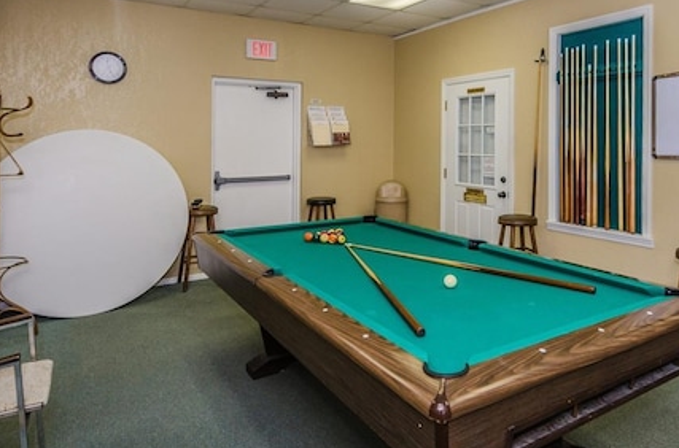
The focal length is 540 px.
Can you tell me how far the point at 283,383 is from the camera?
300cm

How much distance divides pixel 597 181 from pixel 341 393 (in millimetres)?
2931

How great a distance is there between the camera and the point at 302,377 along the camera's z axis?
3049 millimetres

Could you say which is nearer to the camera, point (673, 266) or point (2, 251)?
point (673, 266)

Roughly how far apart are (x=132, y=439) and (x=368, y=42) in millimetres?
4799

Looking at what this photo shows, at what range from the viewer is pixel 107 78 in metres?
4.90

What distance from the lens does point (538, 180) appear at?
13.9 feet

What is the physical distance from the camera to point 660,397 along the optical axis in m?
2.58

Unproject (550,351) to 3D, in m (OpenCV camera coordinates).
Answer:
(0.57, 0.35, 1.40)

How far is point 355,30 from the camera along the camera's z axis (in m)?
5.91

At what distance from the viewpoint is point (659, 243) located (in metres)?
3.33

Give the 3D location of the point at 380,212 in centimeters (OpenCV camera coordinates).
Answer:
(48, -14, 605)

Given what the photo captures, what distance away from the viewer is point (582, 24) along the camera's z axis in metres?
3.75

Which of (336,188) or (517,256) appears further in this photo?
(336,188)

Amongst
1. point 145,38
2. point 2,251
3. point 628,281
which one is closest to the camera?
point 628,281

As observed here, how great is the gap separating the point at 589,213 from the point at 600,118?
70 cm

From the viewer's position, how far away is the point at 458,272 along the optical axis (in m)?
2.43

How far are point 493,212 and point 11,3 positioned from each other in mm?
4330

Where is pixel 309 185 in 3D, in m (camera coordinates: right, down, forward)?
(-0.31, -0.42, 5.88)

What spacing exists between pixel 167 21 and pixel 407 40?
249 centimetres

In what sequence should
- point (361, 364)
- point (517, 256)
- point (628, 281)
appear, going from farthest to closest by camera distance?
point (517, 256)
point (628, 281)
point (361, 364)

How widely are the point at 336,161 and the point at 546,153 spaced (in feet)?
8.23
